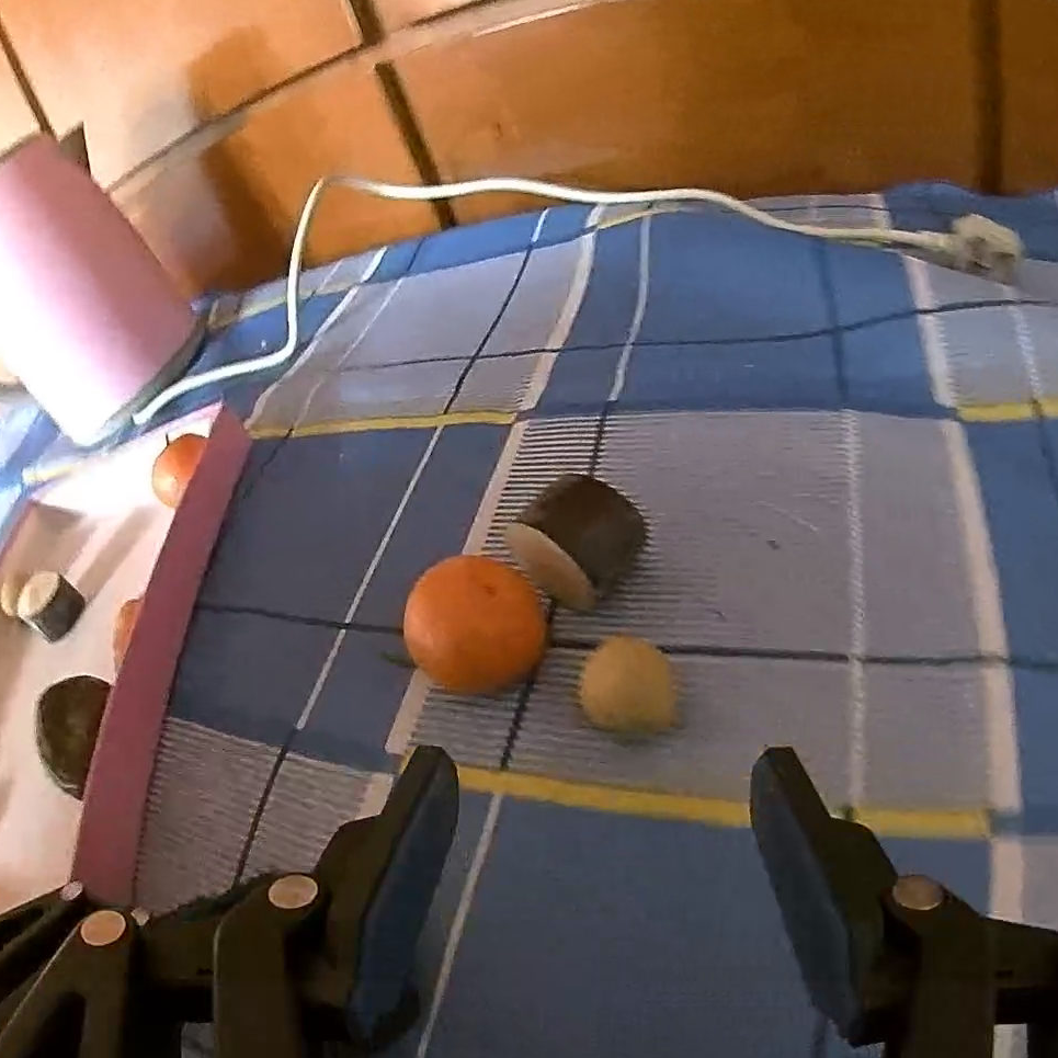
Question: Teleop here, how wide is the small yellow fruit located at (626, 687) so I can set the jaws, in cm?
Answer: I'd say 2.4cm.

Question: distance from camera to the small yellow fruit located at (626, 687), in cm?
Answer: About 16.8cm from the camera.

